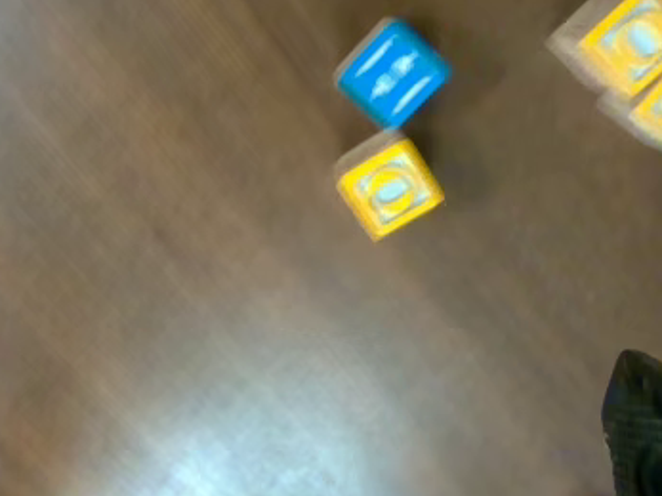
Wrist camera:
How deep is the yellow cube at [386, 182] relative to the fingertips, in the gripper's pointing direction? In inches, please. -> around 6.0 inches
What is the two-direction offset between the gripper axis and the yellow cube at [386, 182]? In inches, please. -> 2.0 inches right; 1.4 inches down
